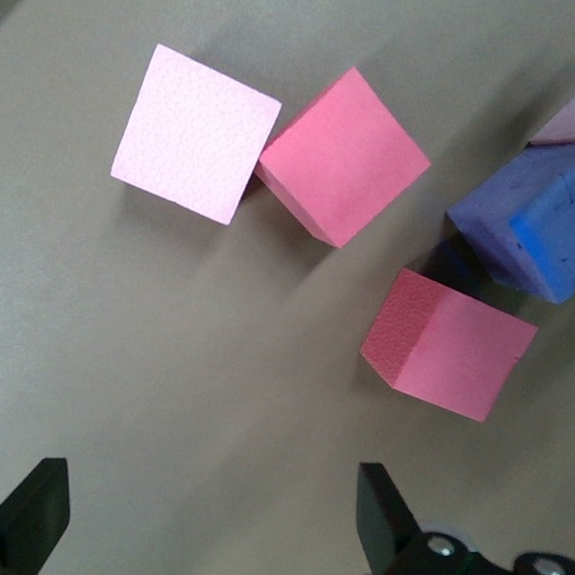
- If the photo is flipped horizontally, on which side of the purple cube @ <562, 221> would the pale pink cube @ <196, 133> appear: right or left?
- Right
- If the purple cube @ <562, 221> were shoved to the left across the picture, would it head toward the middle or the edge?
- The middle
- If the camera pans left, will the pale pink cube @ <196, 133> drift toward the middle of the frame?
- Yes
